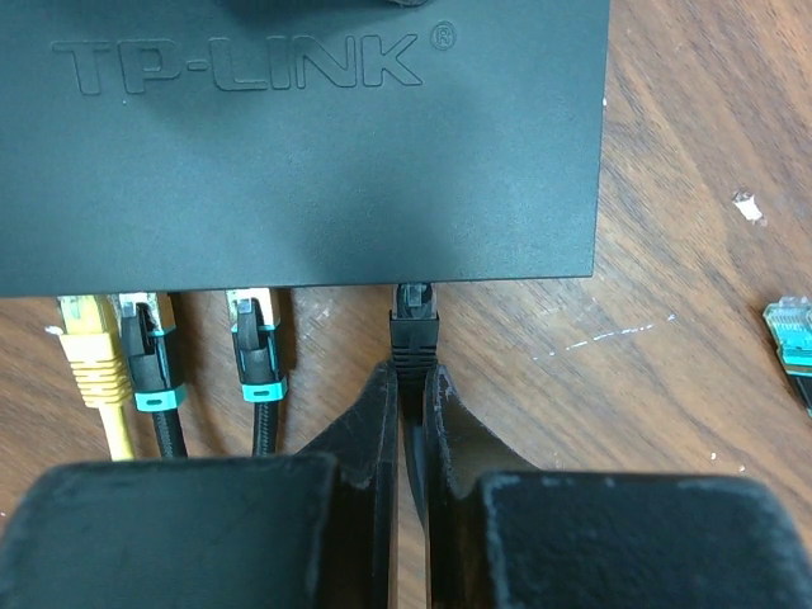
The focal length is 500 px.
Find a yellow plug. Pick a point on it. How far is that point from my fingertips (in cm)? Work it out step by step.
Where the fingertips would meet: at (411, 372), depth ≈ 14.9 cm
Yellow plug: at (91, 343), depth ≈ 12.8 cm
Ahead = object depth − fingertip depth = 12.8 − 14.9 = -2.1 cm
Right of the fingertips ≈ -8.3 cm
Down from the fingertips ≈ -1.0 cm
Straight-line distance = √(ahead² + right² + down²) = √((-2.1)² + (-8.3)² + (-1.0)²) = 8.6 cm
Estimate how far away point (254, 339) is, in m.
0.132
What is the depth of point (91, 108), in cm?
10.2
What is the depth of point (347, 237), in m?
0.112
